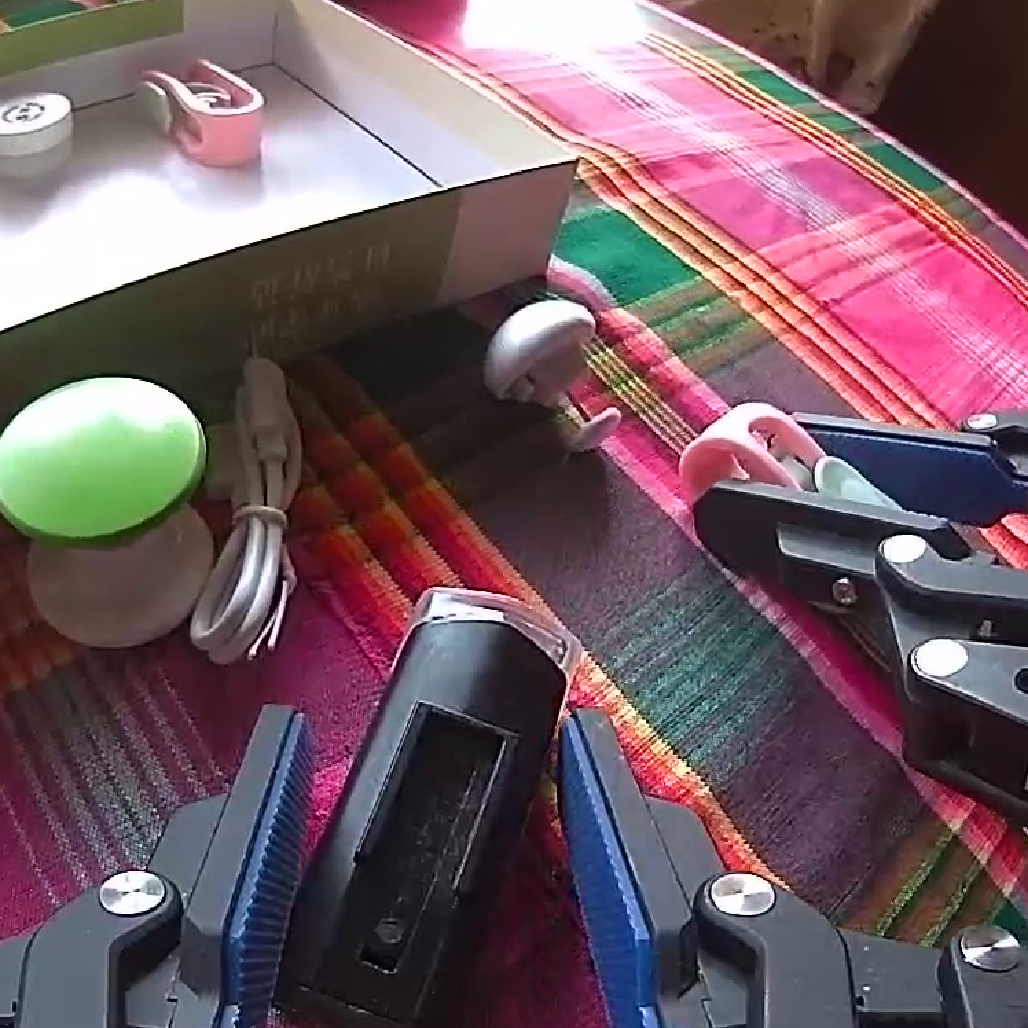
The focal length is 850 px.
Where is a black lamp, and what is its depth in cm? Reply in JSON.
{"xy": [444, 795], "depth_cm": 10.7}
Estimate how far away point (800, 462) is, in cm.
16.1
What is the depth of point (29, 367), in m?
0.13
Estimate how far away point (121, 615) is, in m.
0.13
